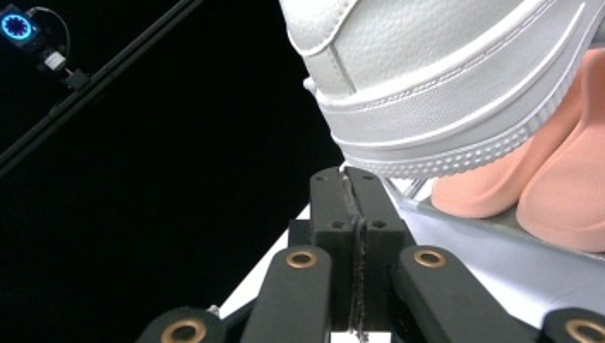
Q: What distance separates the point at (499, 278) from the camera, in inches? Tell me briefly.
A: Roughly 11.9 inches from the viewpoint.
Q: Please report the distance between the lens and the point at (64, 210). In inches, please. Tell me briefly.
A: Approximately 40.5 inches.
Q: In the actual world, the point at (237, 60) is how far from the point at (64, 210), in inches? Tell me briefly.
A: Approximately 25.5 inches.
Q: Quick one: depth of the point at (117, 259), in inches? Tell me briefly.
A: Somewhere near 43.8 inches.
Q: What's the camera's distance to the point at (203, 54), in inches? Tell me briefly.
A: Estimated at 43.6 inches.
